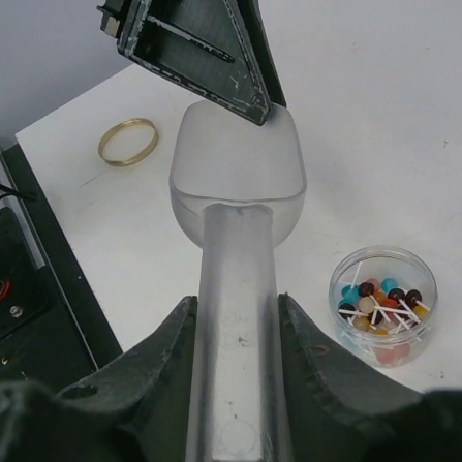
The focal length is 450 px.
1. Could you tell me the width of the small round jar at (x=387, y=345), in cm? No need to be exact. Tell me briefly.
Measured across, the small round jar at (x=387, y=345) comes to 9 centimetres.
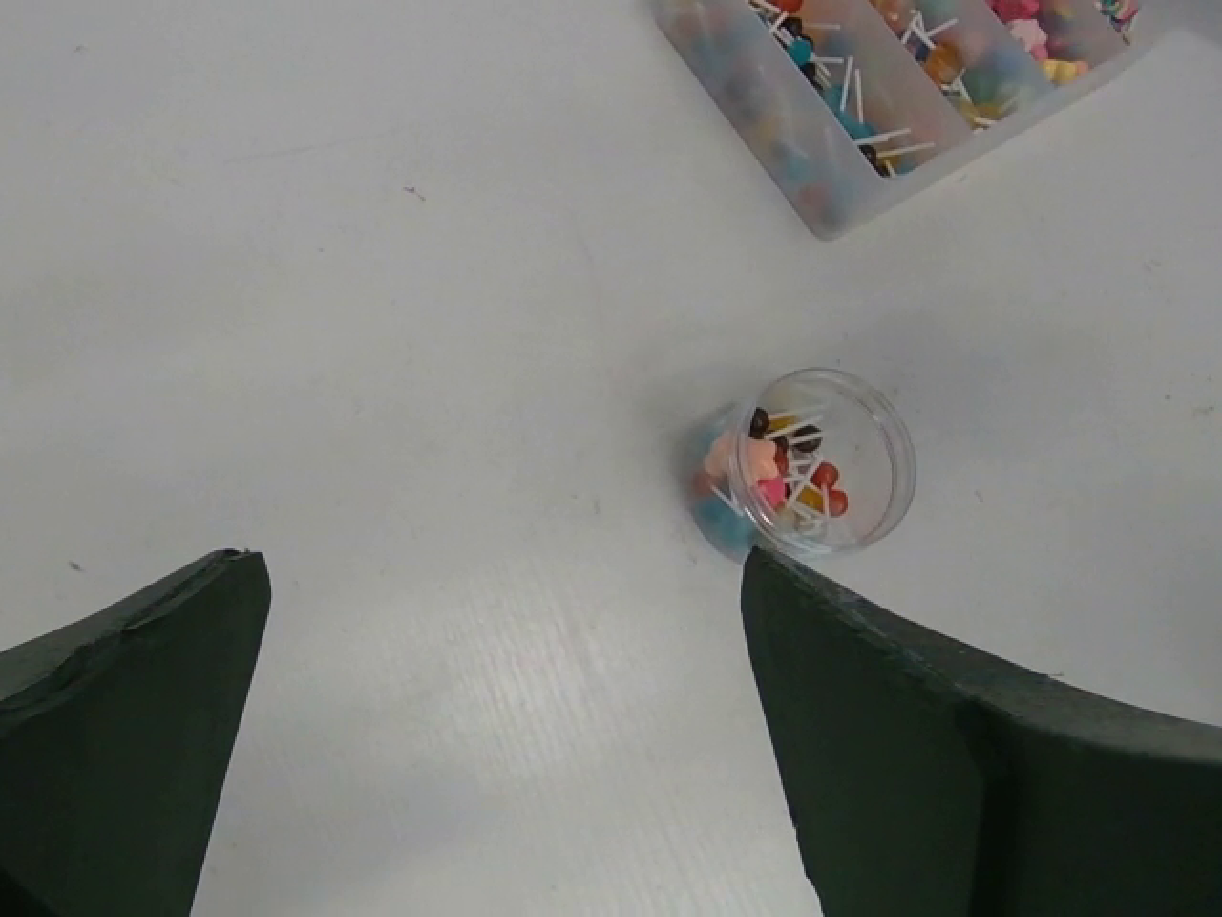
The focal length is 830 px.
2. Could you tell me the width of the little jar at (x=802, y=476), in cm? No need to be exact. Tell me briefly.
Measured across, the little jar at (x=802, y=476) comes to 10 centimetres.
